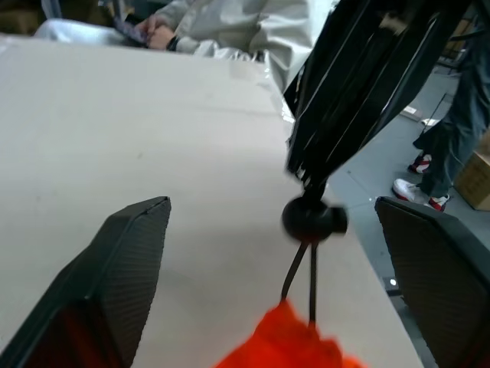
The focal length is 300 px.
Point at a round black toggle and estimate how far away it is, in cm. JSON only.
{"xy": [313, 218], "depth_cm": 8.5}
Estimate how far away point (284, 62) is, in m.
0.718
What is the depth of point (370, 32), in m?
0.088
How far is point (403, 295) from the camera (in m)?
0.082
